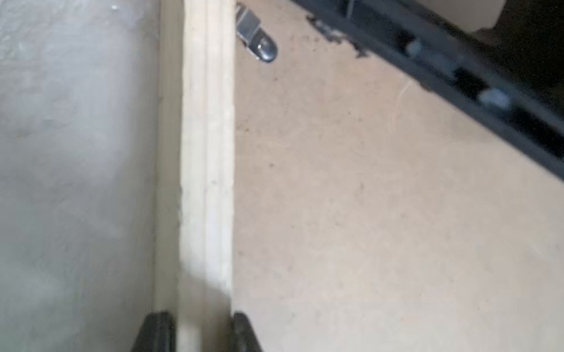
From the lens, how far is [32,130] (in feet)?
0.283

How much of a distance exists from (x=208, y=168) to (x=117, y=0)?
51 mm

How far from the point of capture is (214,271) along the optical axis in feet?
0.309

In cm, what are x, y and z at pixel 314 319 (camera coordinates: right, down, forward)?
(0.8, 4.0, 13.2)

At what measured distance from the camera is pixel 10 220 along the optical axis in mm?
86

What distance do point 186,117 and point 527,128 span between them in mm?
70

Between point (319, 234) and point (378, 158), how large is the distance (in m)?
0.033

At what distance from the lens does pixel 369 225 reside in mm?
141

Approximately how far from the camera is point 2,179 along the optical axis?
0.084 m

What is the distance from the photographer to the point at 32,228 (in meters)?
0.089

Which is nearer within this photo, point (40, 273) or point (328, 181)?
point (40, 273)

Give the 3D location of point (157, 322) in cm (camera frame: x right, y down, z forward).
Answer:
(-2.9, 3.1, 8.9)

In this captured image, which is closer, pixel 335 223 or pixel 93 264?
pixel 93 264

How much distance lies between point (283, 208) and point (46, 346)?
0.240 ft

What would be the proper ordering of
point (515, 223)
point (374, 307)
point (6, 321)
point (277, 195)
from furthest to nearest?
point (515, 223) → point (374, 307) → point (277, 195) → point (6, 321)

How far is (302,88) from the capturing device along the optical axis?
0.404 feet

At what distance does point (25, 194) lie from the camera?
87 millimetres

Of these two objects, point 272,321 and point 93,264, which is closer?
point 93,264

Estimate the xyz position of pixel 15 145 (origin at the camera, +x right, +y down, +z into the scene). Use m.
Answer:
(-0.066, -0.007, 0.085)

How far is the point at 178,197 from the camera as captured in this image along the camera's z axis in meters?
0.091

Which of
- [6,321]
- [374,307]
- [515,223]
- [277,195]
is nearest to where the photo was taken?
[6,321]
